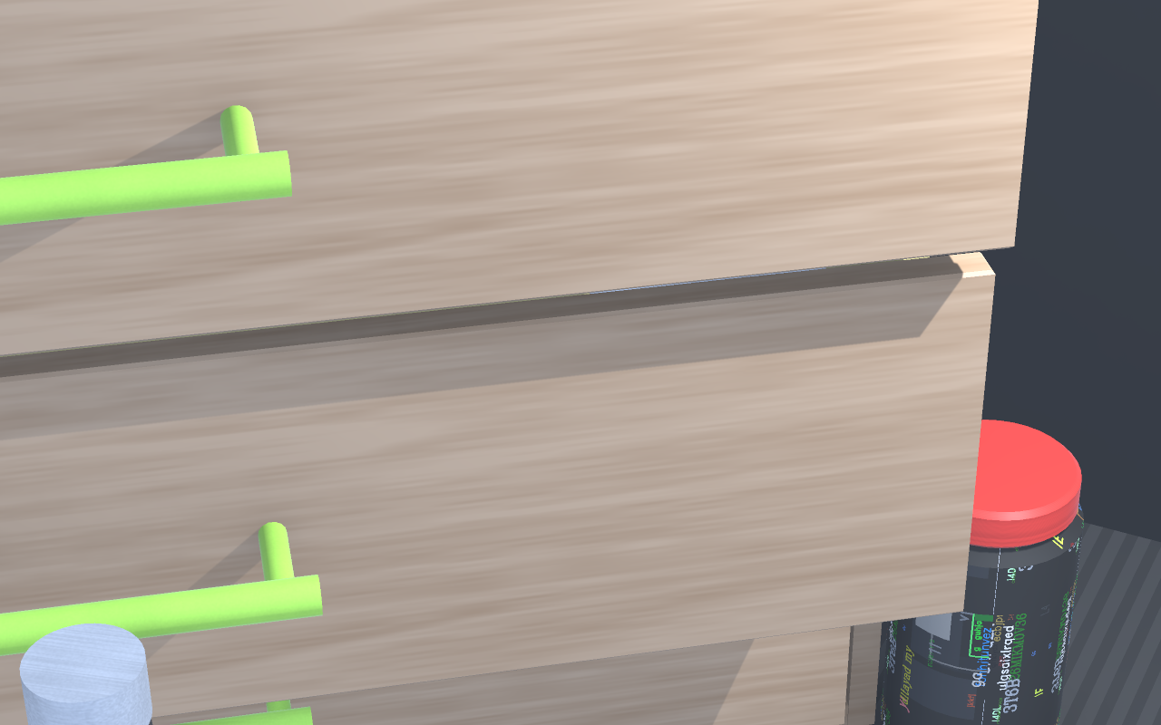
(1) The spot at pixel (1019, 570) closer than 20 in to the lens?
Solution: no
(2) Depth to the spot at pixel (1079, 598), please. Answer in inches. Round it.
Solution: 39
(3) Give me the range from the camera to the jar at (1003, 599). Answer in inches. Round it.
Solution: 33
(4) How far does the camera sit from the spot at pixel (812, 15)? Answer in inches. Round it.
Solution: 25
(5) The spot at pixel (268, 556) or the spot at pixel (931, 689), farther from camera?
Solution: spot at pixel (931, 689)
